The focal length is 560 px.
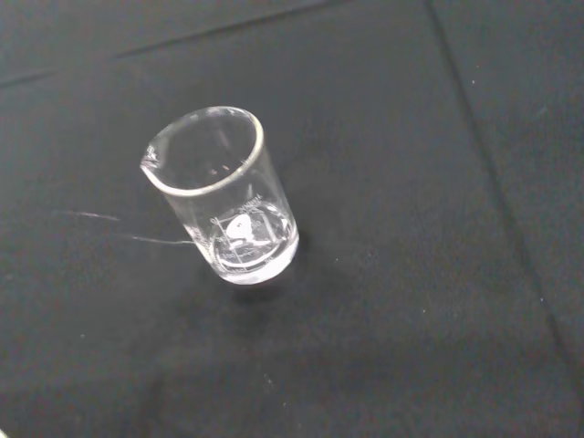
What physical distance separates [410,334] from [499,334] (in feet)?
0.154

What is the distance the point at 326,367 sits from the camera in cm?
31.5

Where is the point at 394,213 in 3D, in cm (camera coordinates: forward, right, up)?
(36.9, 6.6, 0.4)

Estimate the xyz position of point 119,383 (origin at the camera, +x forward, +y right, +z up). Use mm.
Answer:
(340, -106, -99)

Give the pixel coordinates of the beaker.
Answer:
(224, 209)

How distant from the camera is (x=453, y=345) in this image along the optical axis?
0.305 meters

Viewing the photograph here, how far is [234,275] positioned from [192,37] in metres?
0.308

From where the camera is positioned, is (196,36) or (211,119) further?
(196,36)

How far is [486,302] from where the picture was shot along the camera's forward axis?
0.316 metres

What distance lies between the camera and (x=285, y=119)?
454 millimetres

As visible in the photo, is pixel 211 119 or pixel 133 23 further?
pixel 133 23

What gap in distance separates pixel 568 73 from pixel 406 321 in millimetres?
231

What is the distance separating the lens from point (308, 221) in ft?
1.254

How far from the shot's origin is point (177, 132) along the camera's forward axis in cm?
33.4

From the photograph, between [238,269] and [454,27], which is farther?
[454,27]

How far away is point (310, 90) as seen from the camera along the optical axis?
468 mm

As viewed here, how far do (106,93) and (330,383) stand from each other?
1.216ft

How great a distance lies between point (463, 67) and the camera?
441 mm
